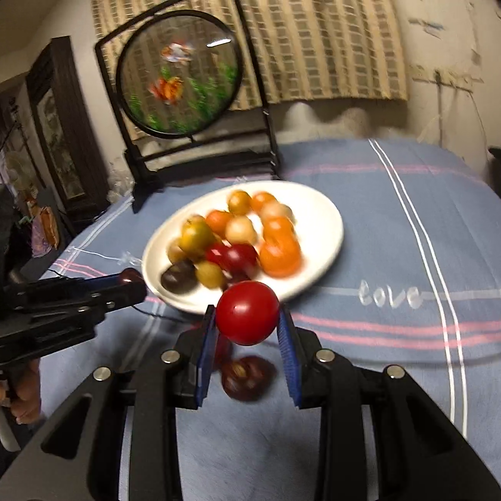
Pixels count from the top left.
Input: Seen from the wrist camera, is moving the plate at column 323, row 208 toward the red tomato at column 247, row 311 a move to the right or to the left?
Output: left
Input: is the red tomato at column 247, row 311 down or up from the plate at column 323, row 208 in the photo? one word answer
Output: down
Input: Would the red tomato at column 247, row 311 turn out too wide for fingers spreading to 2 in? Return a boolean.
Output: false
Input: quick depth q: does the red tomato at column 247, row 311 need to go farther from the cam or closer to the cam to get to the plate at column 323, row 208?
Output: farther
